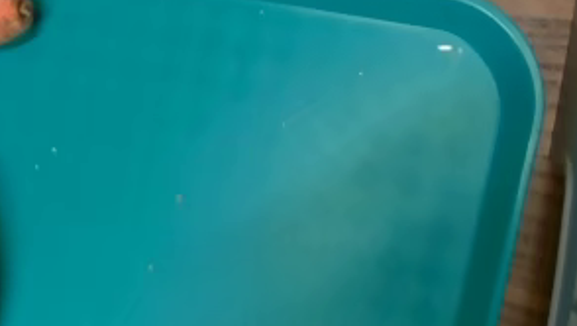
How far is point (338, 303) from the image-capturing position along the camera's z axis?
278 millimetres

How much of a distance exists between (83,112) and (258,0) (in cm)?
9.7

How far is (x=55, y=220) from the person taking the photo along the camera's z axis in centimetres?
30.3

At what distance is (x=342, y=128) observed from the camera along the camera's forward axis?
279 millimetres

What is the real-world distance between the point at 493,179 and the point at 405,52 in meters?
0.065

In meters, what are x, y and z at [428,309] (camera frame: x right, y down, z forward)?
(0.060, 0.063, 0.272)

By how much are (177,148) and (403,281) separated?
117 mm

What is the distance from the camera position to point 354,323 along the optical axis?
0.277m

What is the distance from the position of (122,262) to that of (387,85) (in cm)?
14.6

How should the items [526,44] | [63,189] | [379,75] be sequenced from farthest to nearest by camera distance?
[63,189] → [379,75] → [526,44]

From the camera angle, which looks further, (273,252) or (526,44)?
(273,252)

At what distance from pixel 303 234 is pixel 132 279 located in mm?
84

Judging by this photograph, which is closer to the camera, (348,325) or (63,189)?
(348,325)

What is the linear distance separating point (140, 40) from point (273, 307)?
13.6cm

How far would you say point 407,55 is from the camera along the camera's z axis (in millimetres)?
274

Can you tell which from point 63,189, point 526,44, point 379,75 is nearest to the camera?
point 526,44

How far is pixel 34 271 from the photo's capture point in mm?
305

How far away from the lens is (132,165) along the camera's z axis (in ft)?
0.971

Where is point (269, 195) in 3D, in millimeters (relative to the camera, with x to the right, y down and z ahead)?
(-8, 15, 284)

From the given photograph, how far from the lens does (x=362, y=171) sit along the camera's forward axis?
0.277 m

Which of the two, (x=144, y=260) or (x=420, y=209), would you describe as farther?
(x=144, y=260)

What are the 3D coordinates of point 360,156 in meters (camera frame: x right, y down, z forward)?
(0.031, -0.003, 0.277)

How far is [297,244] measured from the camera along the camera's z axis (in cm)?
28.2
